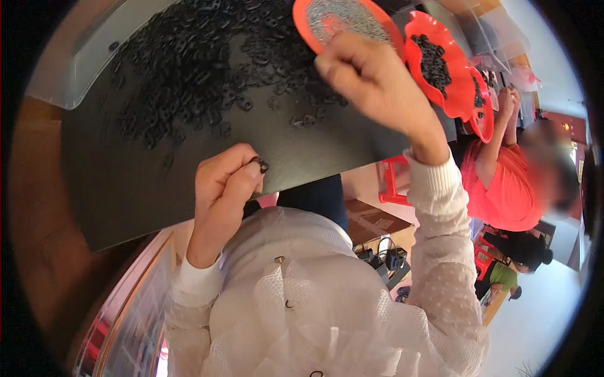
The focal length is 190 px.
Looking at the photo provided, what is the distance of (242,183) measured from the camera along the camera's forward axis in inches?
5.90

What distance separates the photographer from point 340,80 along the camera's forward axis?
0.136 meters

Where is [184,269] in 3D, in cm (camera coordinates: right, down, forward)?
(-14.4, 9.3, 18.7)

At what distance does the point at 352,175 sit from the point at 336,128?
0.929 m

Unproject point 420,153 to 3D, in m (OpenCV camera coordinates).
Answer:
(0.125, -0.041, 0.175)

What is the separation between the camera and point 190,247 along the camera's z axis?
0.598ft

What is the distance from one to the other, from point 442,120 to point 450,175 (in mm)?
231

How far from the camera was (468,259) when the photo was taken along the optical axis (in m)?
0.185

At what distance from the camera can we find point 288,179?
0.814 feet

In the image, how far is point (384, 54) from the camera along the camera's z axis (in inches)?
4.37

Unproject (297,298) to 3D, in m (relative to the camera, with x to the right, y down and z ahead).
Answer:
(-0.006, 0.116, 0.188)

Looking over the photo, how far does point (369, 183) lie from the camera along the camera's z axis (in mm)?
1148

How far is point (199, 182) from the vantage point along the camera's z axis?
14.9 cm

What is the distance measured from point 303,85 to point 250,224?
263 millimetres

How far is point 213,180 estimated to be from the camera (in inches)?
5.89

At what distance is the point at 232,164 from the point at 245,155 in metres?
0.014
